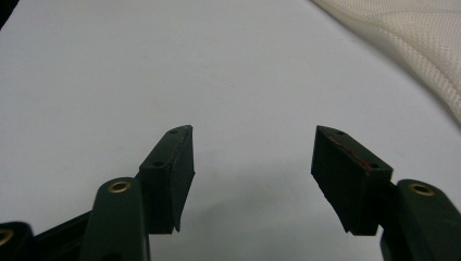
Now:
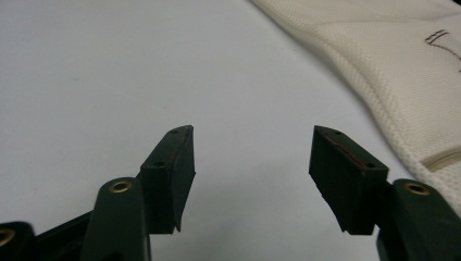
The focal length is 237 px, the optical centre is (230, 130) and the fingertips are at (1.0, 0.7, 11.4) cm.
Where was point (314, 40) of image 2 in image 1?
[377, 31]
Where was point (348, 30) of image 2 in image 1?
[418, 20]
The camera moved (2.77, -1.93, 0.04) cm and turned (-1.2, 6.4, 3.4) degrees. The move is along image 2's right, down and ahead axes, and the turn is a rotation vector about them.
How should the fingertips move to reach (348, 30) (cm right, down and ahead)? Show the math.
Same point in image 1: (418, 20)
Lens distortion: small
Without the rotation = (418, 20) rotated by (1.2, -6.4, -3.4) degrees = (373, 13)
Shift in x = 373 - 348 = 25 px
Pixels from centre = 373 - 230 = 143 px
Depth = (focal length * move right - pixels from centre * move ahead) / shift = (237 * 2.77 - 143 * 0.04) / 25 = (656.49 - 5.72) / 25 = 650.77 / 25 = 26.0 cm
Right of the camera: about 13.1 cm
Down from the camera: about -11.0 cm
Offset = (right, down, depth) - fingertips = (13.1, -11.0, 26.0) - (1.0, 0.7, 11.4) = (12.1, -11.7, 14.6) cm
Between the fingers? no
